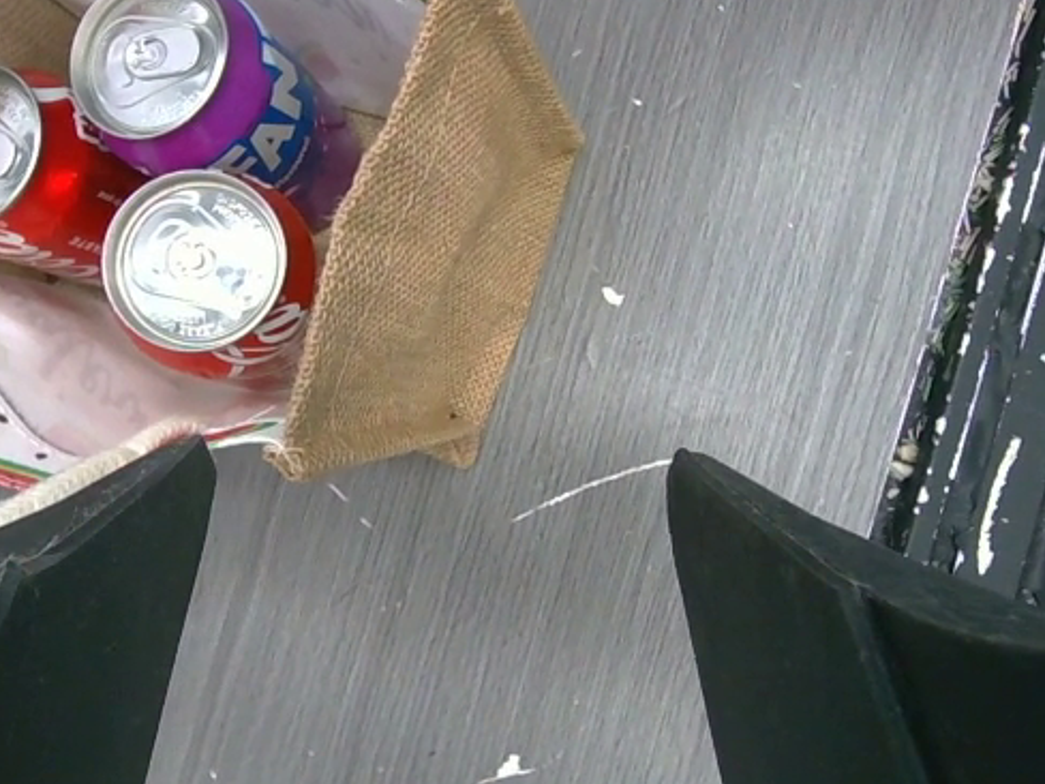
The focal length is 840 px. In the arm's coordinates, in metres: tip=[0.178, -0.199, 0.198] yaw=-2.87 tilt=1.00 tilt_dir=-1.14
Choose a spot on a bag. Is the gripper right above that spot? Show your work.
Bag: at (429, 277)
Going straight down, the gripper lands at: (558, 456)
Gap right in the picture: about -0.027 m
Gap up in the picture: about 0.052 m
Picture right, in the arm's axes = (cos(yaw), sin(yaw)) = (cos(-2.87), sin(-2.87)) = (-0.963, -0.268)
Picture up, in the arm's axes = (-sin(yaw), cos(yaw)) = (0.268, -0.963)
Move = gap right * picture right + gap up * picture up = -0.027 * (-0.963, -0.268) + 0.052 * (0.268, -0.963) = (0.040, -0.043) m
Goal = tip + move = (0.178, -0.199) + (0.040, -0.043) = (0.218, -0.242) m
Length of the move = sqrt(0.040^2 + (-0.043)^2) = 0.059 m
Lined up (within 0.02 m)? 0.059 >= 0.02, so no
